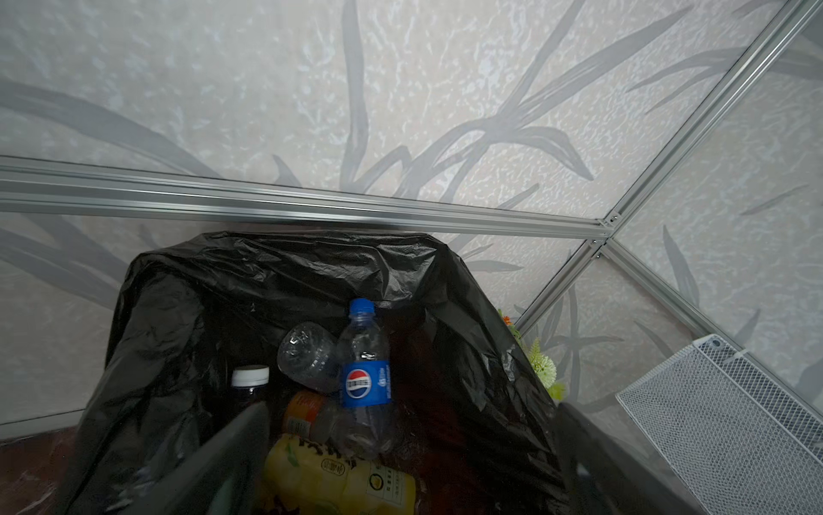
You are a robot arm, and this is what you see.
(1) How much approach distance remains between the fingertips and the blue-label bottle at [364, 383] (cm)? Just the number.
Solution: 18.3
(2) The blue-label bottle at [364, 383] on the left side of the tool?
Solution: Yes
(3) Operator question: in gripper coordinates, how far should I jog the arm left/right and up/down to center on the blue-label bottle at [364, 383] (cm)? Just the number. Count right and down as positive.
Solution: -5.0, 19.2
